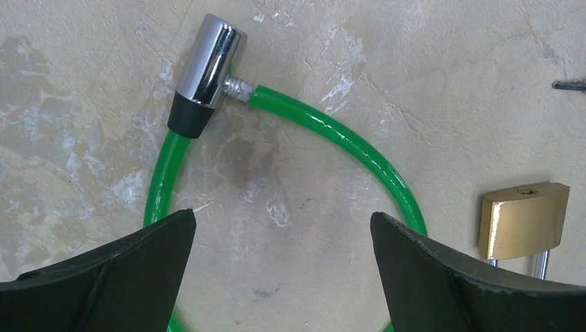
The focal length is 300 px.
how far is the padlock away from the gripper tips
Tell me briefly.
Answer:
The fingertips are 15.8 centimetres from the padlock.
